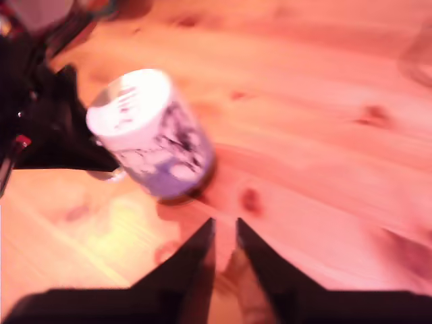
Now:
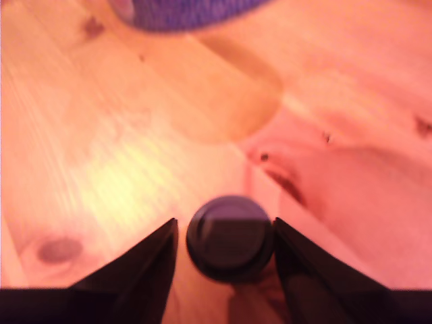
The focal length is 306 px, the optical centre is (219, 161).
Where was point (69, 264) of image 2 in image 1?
[84, 219]
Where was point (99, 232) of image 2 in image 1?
[94, 200]
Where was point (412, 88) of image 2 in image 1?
[233, 79]
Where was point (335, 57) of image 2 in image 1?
[195, 74]
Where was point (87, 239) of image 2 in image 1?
[89, 205]
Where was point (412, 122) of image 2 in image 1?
[233, 96]
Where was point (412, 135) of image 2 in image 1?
[234, 102]
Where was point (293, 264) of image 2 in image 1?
on the gripper
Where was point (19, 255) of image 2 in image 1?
[56, 226]
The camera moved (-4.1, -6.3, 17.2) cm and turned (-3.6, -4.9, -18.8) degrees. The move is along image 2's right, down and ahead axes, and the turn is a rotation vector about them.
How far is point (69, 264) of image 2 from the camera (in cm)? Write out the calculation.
Match in image 1: (84, 219)
Lens distortion: small
With the camera's turn undone = (84, 219) rotated by (3.6, 4.9, 18.8) degrees = (107, 158)
Parallax in y = 158 − 264 = -106 px
Pixels from centre = 158 − 161 = -3 px
Depth = (focal length × move down − pixels from centre × move ahead) / parallax = (306 × (-6.3) − (-3) × 17.2) / (-106) = (-1927.8 − (-51.6)) / (-106) = -1876.2 / (-106) = 17.7 cm
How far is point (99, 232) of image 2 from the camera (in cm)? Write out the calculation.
Match in image 1: (94, 200)
Lens distortion: small
With the camera's turn undone = (94, 200) rotated by (3.6, 4.9, 18.8) degrees = (121, 143)
Parallax in y = 143 − 232 = -89 px
Pixels from centre = 143 − 161 = -18 px
Depth = (focal length × move down − pixels from centre × move ahead) / parallax = (306 × (-6.3) − (-18) × 17.2) / (-89) = (-1927.8 − (-309.6)) / (-89) = -1618.2 / (-89) = 18.2 cm
